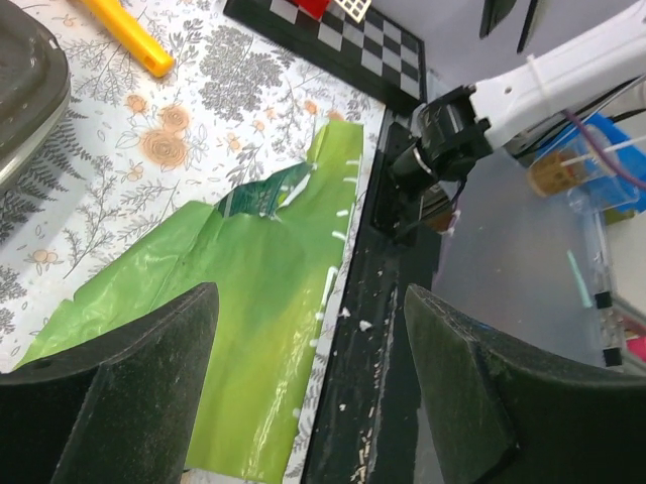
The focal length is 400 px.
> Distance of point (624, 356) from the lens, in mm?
Roughly 650 millimetres.
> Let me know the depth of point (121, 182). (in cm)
Roughly 36.5 centimetres.
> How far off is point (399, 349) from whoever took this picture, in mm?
Roughly 450 millimetres.
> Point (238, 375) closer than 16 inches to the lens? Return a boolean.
True
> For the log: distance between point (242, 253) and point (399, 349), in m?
Roughly 0.302 metres.
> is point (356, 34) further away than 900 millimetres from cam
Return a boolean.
False
